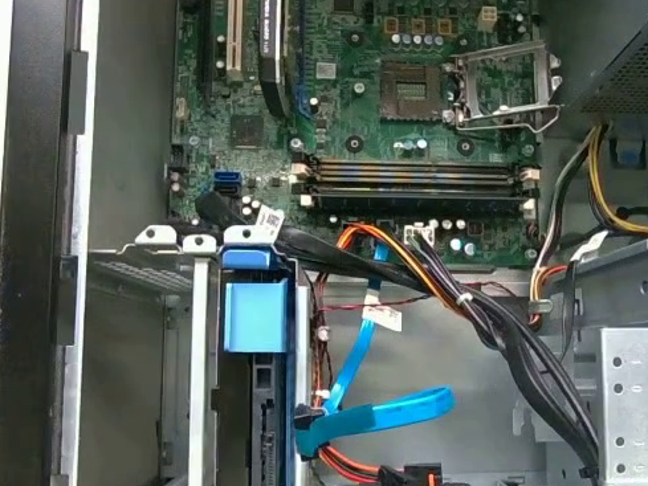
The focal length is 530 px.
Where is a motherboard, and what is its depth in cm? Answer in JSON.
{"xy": [337, 103], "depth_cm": 35.2}
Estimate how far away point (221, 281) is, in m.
0.202
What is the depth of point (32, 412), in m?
0.174
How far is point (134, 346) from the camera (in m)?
0.294
